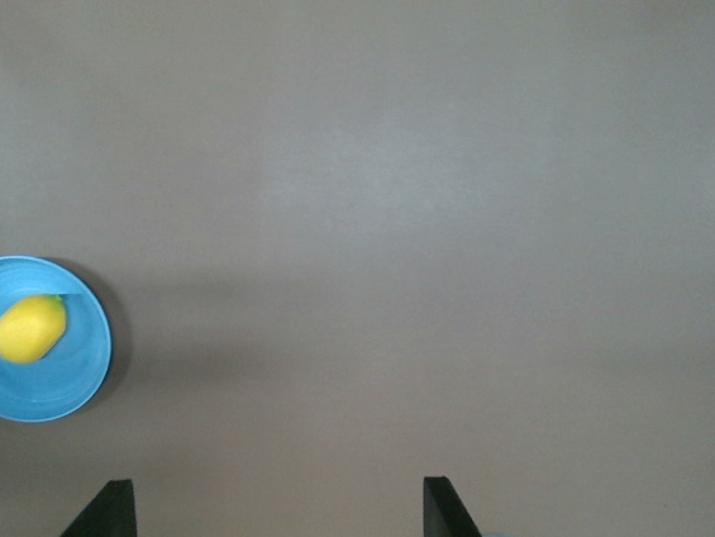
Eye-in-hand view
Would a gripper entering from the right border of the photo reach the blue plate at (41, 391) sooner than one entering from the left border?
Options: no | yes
no
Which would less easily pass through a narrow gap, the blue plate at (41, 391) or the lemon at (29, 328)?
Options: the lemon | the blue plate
the blue plate
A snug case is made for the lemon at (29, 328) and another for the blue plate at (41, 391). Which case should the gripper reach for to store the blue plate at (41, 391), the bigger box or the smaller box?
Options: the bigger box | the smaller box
the bigger box
